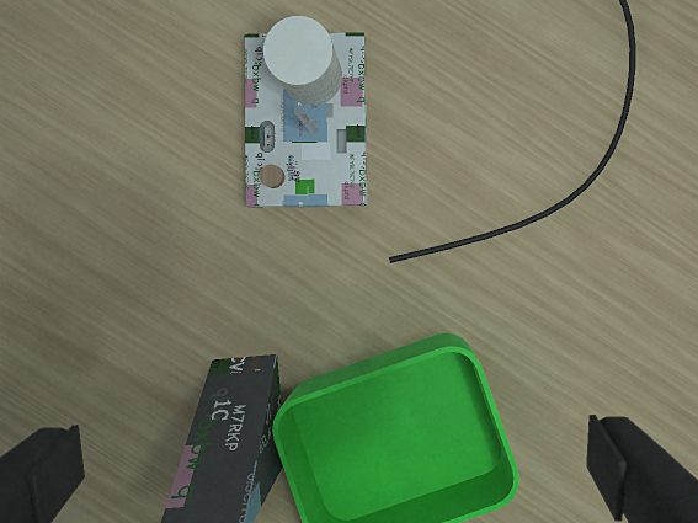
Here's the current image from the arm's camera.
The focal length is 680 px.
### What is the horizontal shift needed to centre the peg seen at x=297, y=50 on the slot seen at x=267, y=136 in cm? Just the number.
5

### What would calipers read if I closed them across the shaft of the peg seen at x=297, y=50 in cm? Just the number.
4

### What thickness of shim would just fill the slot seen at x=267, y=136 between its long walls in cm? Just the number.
1

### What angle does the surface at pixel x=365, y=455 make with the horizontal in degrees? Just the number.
0

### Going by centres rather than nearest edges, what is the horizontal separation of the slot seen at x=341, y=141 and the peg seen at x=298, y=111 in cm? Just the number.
2

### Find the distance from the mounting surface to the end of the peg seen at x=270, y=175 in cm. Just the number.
1

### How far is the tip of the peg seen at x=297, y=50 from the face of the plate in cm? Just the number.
6

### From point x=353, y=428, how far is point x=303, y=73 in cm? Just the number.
23

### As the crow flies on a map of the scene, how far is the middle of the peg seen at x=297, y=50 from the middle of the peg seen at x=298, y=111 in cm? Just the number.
3

